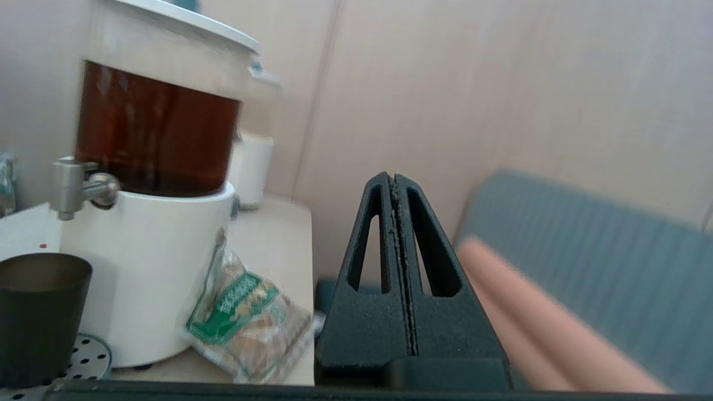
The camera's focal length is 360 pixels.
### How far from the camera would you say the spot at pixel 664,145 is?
44.8 in

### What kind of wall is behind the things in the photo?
A pale, wood-like panelled wall

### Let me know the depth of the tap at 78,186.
13.7 in

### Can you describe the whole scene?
A drink dispenser holding a dark reddish-brown liquid stands on a light counter, with a dark cup and a clear and green plastic packet close by. A black two-fingered gripper points into the view from the bottom. On the right there is a blurry grey-blue ribbed surface and something long and peach-coloured, in front of a pale panelled wall.

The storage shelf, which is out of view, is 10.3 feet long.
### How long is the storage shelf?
The storage shelf is 10.3 feet long.

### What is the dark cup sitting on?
The dark cup is on a drip tray with holes in it.

